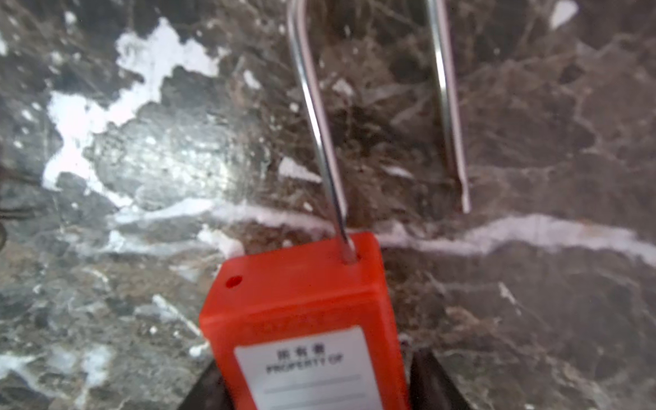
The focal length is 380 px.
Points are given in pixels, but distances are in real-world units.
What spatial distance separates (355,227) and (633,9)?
2.72 inches

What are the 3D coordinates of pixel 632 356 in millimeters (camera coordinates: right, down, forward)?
(82, 37, 108)

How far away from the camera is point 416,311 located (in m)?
0.103

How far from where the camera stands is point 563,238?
0.092 metres

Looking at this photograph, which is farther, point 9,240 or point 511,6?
point 9,240

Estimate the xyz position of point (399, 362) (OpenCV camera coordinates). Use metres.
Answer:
(0.015, 0.030, 0.084)

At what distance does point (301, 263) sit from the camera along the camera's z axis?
3.38 inches

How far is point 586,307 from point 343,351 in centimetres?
6.6

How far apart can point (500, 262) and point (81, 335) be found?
11.4 cm

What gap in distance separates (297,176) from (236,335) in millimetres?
33

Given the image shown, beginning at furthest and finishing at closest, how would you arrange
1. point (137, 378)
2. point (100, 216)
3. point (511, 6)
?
point (137, 378) > point (100, 216) > point (511, 6)

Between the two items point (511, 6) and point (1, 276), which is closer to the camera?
point (511, 6)

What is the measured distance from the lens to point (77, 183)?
8.8cm

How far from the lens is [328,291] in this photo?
0.254ft

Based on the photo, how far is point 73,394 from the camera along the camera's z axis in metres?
0.120

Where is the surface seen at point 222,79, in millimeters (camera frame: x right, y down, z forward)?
(-22, -25, 76)

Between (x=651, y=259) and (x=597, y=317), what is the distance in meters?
0.019

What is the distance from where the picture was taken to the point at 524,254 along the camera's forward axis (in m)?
0.094

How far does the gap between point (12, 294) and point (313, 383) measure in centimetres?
8.5

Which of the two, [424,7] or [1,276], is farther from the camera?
[1,276]

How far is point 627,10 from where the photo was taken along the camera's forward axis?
0.226 ft

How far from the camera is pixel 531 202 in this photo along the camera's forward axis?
8.8cm

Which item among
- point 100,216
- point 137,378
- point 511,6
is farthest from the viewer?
point 137,378
